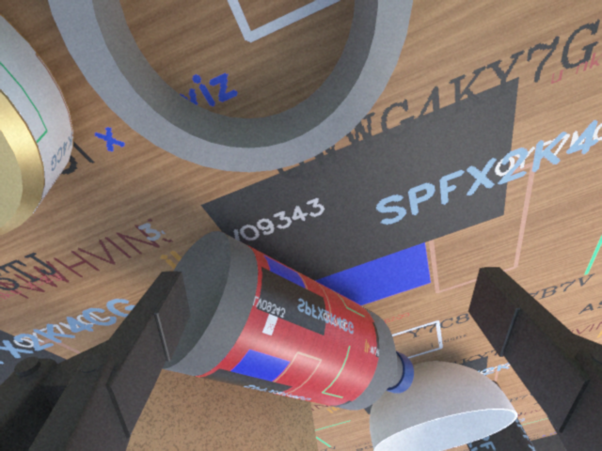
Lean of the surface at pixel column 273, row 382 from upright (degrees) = 88°
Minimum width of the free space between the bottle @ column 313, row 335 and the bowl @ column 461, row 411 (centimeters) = 5.1 centimetres
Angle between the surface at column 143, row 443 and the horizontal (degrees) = 90°
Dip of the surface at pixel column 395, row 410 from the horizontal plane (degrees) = 81°
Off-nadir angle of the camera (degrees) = 44°
